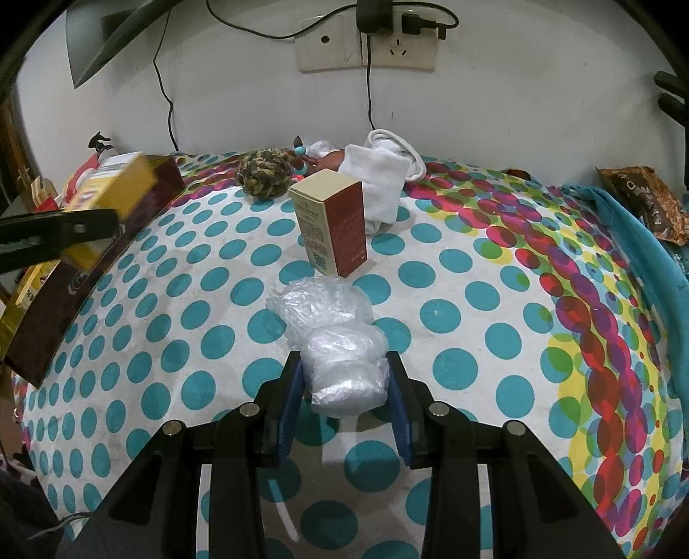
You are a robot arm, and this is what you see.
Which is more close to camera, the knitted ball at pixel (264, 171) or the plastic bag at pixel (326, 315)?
the plastic bag
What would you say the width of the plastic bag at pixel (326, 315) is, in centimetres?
around 3.4 centimetres
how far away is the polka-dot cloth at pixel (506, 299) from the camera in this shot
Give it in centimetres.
around 14.7 centimetres
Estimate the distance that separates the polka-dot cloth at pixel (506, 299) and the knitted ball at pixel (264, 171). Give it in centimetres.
around 21.9 centimetres
